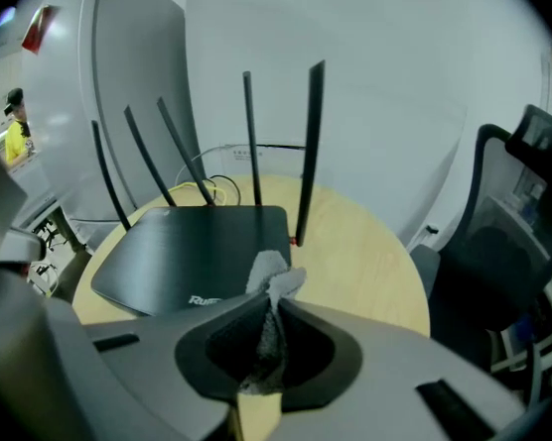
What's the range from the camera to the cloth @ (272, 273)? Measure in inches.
4.8 inches.

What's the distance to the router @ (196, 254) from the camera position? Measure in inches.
6.1 inches.

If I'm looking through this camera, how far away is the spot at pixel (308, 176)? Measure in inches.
5.6 inches.

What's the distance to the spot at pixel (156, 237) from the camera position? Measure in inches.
6.8 inches.

